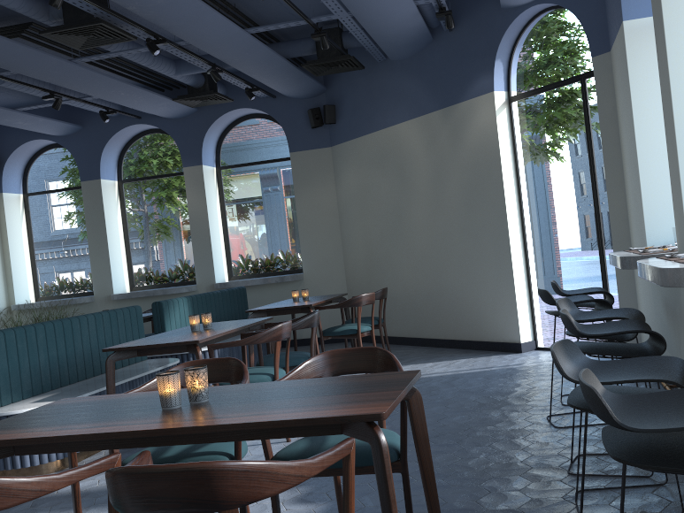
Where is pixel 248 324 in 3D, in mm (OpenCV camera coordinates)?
(-709, 514, 5998)

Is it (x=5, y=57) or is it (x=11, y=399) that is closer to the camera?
(x=11, y=399)

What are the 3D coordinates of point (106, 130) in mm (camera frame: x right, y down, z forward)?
(-3398, -1824, 11562)

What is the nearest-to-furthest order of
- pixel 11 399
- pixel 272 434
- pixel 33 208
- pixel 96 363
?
pixel 272 434 → pixel 11 399 → pixel 96 363 → pixel 33 208

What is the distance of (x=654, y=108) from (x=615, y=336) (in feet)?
8.63

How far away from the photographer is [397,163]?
31.0 ft

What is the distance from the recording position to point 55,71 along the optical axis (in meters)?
8.21

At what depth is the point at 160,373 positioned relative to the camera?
2672mm

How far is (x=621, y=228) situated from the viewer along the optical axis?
264 inches

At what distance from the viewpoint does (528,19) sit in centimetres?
764

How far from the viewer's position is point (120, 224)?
12016 millimetres

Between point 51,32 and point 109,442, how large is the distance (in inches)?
211

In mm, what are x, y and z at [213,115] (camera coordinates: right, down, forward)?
(-1798, -1984, 11152)

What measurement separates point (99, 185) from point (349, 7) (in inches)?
230

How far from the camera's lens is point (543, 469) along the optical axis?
12.9ft

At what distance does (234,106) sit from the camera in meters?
11.1

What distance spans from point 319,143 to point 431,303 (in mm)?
2987

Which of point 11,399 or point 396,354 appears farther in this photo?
point 396,354

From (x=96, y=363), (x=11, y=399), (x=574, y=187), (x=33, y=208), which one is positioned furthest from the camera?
(x=33, y=208)

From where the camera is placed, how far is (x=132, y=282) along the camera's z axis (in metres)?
12.1

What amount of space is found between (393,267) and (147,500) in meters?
8.09

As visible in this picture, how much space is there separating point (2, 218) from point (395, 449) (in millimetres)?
10581

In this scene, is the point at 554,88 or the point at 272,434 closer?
the point at 272,434
